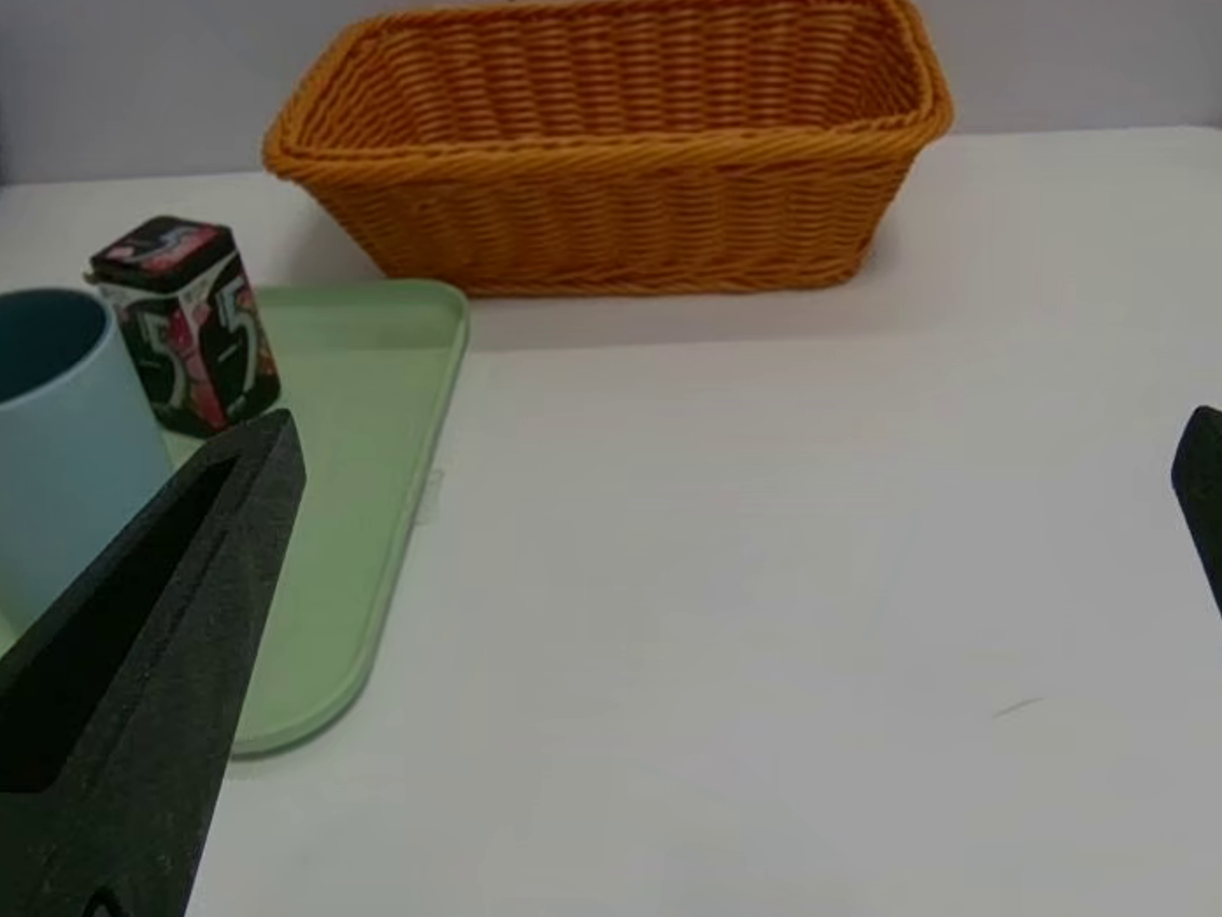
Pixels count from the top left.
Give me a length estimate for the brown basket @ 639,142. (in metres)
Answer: I'd put the brown basket @ 639,142 at 0.275 metres.
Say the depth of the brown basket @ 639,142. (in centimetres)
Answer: I'd say 45.7 centimetres.
